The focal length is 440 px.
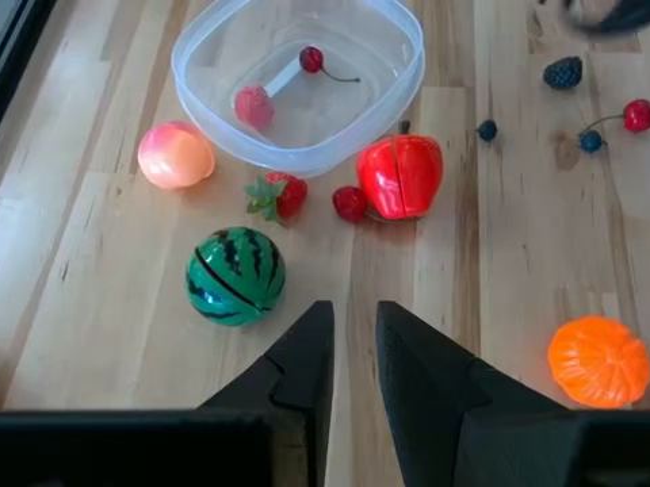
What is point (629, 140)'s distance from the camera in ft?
1.074

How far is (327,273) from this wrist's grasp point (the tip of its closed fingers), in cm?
19.6

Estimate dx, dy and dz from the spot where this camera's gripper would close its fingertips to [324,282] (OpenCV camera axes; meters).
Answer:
(-0.010, 0.007, 0.194)

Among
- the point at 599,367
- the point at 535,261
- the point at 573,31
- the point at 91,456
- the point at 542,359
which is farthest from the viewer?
the point at 573,31

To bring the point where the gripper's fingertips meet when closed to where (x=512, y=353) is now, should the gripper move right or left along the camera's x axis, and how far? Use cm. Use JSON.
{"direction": "right", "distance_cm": 10.9}

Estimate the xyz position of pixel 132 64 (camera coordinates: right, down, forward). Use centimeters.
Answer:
(-17.5, -16.3, 39.6)

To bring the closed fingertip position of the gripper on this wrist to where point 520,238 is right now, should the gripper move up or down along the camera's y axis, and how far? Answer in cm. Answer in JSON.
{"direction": "up", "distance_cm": 2.3}

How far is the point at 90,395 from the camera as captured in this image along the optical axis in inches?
11.25

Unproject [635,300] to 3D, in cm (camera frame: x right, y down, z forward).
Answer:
(20.1, 3.7, 28.2)

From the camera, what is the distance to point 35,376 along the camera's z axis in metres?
0.293

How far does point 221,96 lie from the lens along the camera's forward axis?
1.221ft

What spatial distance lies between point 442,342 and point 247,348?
227 millimetres

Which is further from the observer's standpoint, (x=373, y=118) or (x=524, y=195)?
(x=373, y=118)

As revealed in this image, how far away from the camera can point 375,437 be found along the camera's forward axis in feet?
0.864

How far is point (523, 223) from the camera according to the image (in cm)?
30.8

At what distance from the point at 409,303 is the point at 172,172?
0.191m

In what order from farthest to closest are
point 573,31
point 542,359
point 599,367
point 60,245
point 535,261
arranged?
1. point 573,31
2. point 60,245
3. point 535,261
4. point 542,359
5. point 599,367

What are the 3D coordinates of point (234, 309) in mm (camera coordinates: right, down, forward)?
(-52, 38, 254)

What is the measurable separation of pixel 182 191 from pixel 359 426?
8.45 inches

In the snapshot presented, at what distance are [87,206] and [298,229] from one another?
17.0 centimetres

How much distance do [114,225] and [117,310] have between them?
0.224 feet

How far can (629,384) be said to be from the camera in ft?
0.779

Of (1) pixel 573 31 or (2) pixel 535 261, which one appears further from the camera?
(1) pixel 573 31

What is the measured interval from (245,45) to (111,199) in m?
0.180

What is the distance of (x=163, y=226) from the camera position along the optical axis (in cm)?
32.9

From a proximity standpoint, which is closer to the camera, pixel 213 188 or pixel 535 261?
pixel 535 261

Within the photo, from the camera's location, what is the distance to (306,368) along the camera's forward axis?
0.070 m
